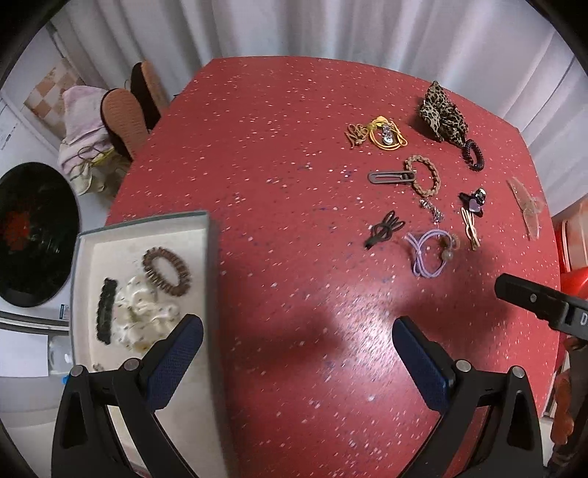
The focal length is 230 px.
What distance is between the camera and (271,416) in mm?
177

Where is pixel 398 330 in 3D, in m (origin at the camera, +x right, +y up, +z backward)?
(0.050, -0.038, -0.098)

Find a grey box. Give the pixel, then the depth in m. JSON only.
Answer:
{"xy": [211, 264], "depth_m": 0.199}

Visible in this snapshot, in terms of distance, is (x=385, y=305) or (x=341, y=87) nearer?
(x=385, y=305)

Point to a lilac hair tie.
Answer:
[428, 253]

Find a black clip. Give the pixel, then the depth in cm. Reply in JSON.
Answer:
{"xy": [106, 310], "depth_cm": 19.5}

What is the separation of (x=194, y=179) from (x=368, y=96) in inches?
11.45

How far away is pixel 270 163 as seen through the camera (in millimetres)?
252

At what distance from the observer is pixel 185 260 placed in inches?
8.55

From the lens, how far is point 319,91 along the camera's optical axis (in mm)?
294

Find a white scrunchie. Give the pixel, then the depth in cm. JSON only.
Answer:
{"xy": [140, 318], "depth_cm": 17.1}

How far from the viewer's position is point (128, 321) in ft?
0.55

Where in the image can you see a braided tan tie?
(424, 175)

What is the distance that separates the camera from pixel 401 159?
252 millimetres

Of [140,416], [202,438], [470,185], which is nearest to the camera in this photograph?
[140,416]

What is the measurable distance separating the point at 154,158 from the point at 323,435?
40.5 cm

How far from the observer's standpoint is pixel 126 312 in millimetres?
171

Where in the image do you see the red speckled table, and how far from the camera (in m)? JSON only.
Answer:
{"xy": [275, 147], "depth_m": 0.259}

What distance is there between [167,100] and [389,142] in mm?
697

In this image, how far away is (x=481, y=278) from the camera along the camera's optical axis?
0.21 meters

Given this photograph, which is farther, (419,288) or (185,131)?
(185,131)

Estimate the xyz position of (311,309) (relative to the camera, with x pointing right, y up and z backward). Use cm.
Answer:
(1.4, -5.3, -20.6)

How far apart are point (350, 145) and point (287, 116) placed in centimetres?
9.9
